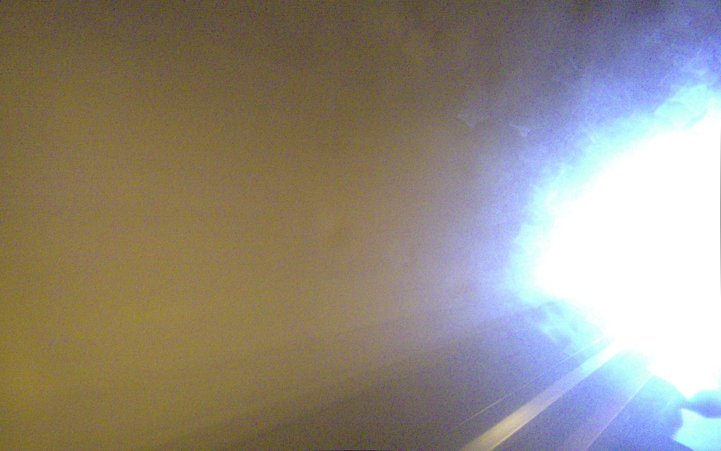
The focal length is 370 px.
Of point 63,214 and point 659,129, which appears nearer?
point 63,214

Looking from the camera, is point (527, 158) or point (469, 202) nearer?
point (469, 202)

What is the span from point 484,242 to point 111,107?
13.9 ft

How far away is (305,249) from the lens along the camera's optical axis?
3082 millimetres

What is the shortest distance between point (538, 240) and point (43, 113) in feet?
20.0

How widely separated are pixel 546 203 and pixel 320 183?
462cm

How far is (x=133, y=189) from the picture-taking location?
2.33 metres

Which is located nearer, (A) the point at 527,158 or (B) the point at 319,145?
(B) the point at 319,145

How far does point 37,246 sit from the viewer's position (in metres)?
2.00

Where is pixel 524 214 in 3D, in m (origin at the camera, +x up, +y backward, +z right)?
(0.11, -5.69, 2.58)

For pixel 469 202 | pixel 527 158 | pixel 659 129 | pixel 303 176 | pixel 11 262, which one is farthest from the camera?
pixel 659 129

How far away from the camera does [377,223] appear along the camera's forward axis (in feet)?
11.9

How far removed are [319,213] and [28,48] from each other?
81.3 inches

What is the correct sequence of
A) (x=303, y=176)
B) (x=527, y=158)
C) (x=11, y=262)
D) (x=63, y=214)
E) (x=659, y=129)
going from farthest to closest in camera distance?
1. (x=659, y=129)
2. (x=527, y=158)
3. (x=303, y=176)
4. (x=63, y=214)
5. (x=11, y=262)

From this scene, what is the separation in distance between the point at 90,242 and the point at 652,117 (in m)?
12.5

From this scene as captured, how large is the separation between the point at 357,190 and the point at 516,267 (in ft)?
10.1

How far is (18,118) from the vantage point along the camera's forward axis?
1978 mm

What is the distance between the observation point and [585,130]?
23.5ft

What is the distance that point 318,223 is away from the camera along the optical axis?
127 inches

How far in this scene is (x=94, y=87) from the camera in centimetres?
217

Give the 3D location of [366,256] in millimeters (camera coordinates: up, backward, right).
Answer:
(-318, -3529, 104)

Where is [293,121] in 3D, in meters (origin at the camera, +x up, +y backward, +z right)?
(0.78, -3.05, -0.51)

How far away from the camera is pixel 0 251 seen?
75.1 inches
